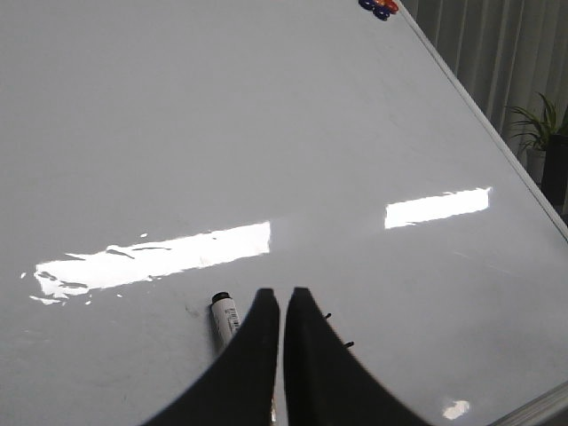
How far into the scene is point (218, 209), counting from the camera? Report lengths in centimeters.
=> 37.7
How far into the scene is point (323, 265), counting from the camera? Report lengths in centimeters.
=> 38.9
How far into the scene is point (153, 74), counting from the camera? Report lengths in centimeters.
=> 43.0
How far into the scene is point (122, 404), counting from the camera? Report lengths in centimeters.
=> 27.1
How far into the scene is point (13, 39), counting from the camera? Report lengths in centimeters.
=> 38.5
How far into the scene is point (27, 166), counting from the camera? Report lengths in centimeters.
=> 32.8
